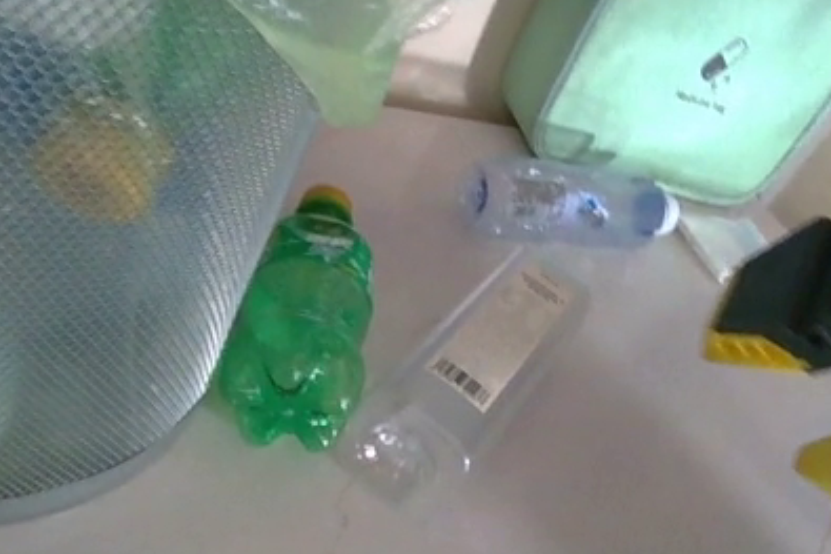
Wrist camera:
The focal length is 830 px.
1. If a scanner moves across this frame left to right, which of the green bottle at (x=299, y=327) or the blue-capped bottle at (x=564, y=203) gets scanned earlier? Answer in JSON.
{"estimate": "the green bottle"}
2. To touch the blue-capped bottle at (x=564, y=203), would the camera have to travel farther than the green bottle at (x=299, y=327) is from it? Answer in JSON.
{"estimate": "yes"}
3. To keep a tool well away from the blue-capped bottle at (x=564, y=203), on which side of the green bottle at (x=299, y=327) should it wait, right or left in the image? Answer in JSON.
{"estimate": "left"}
